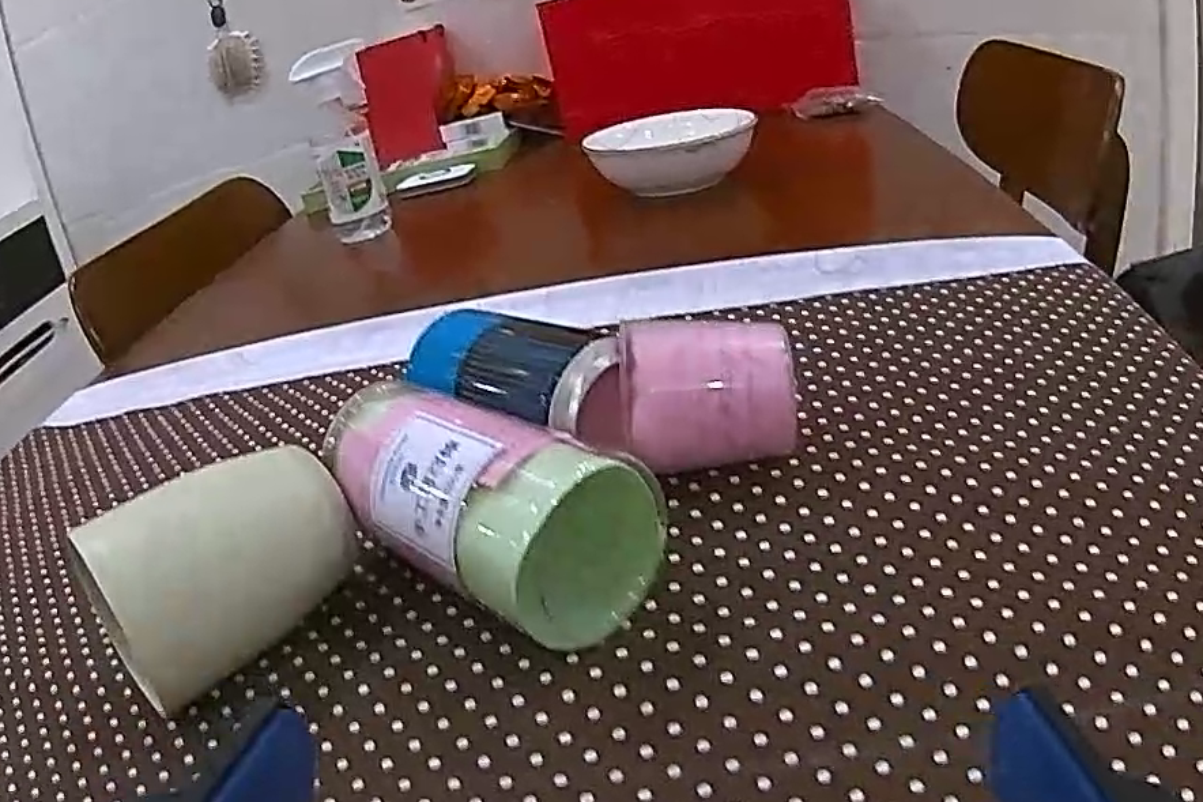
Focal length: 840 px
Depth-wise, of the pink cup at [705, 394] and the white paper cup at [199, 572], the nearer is the white paper cup.
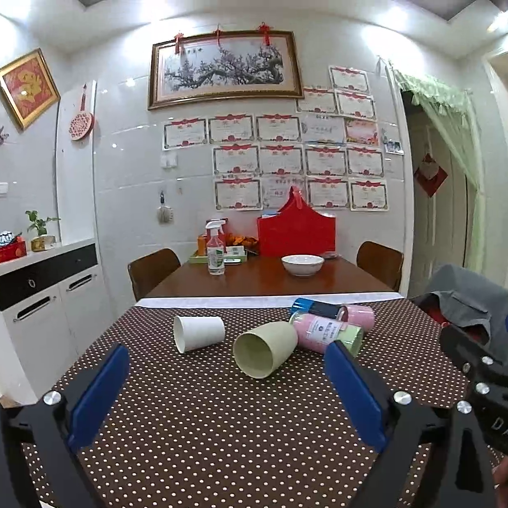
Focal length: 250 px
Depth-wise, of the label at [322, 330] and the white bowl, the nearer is the label.
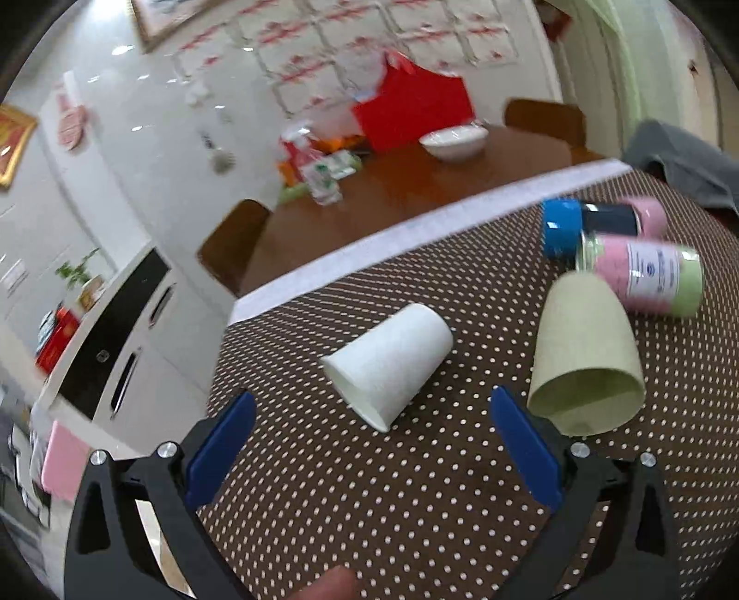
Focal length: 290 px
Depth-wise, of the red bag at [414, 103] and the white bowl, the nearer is the white bowl.
